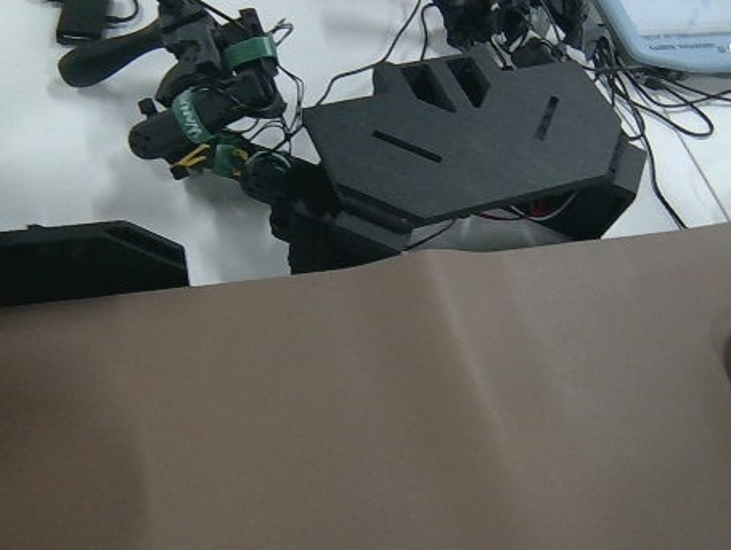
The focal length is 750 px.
Looking at this photo, what's the depth of the point at (474,502)?
=> Approx. 16.7 inches.
Find the distance between the point at (620,69) and the point at (521,483).
=> Approx. 21.6 inches.
What's the as-the-crow-flies distance from the point at (667,491) to the point at (482,111)?
=> Approx. 12.0 inches.
From where the camera stands, is the point at (102,418) or the point at (620,69) closer?
=> The point at (102,418).
